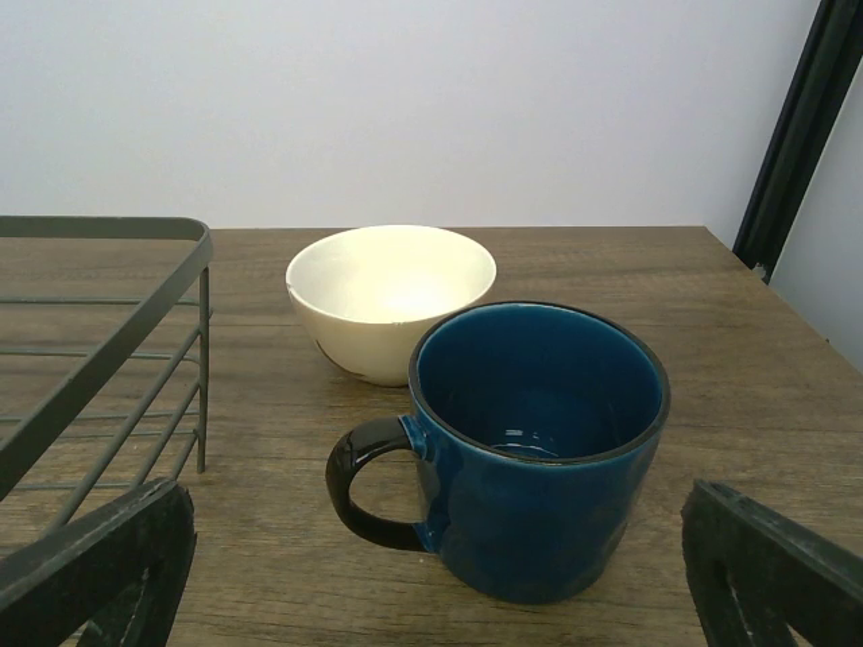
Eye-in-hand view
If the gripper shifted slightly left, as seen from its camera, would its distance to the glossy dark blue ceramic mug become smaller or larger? larger
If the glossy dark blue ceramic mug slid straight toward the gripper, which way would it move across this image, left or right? left
